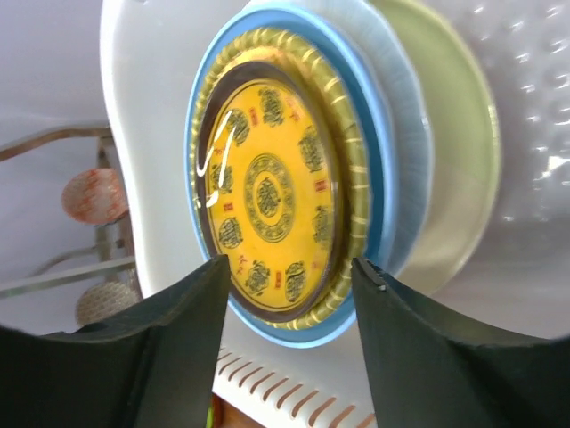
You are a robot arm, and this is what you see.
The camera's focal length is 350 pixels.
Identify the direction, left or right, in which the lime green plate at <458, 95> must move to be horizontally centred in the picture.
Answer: Left
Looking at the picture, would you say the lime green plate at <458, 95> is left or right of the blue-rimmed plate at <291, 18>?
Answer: Right
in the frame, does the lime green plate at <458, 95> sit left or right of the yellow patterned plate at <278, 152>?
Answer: Right
